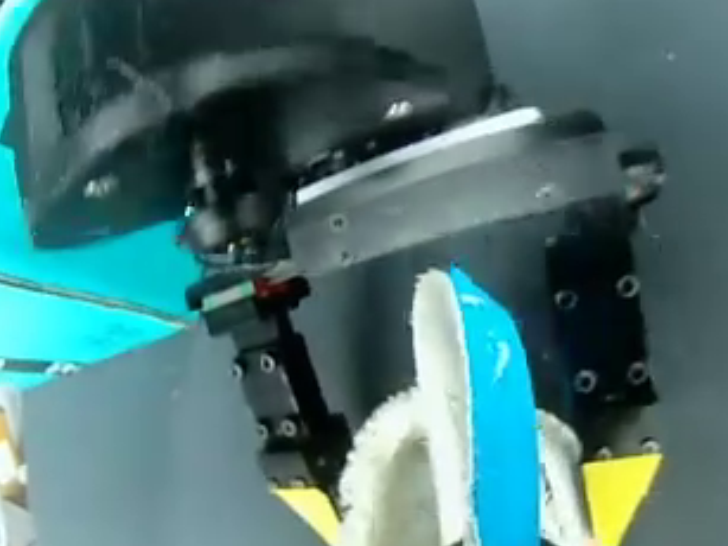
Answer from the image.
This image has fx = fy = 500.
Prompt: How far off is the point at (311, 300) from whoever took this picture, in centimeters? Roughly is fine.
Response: 21 cm

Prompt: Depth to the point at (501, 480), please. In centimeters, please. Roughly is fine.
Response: 8 cm

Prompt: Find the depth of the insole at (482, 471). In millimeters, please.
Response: 82 mm

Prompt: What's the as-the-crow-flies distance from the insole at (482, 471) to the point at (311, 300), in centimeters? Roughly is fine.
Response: 13 cm

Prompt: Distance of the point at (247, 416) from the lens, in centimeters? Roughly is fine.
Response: 21 cm

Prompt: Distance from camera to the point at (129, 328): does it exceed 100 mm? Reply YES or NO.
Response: YES

